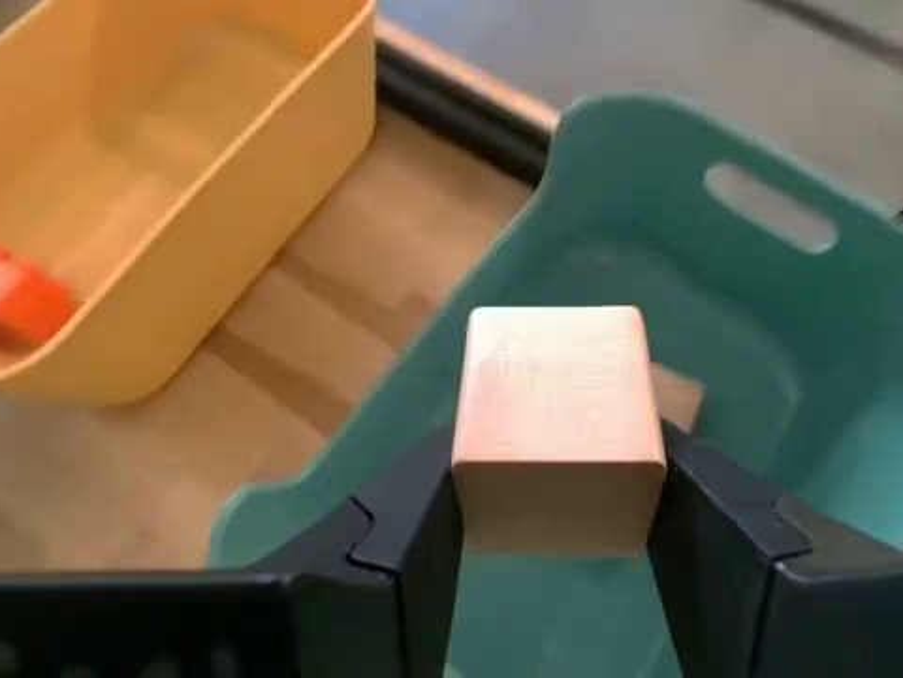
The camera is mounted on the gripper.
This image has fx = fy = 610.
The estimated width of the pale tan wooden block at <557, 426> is 30 millimeters.
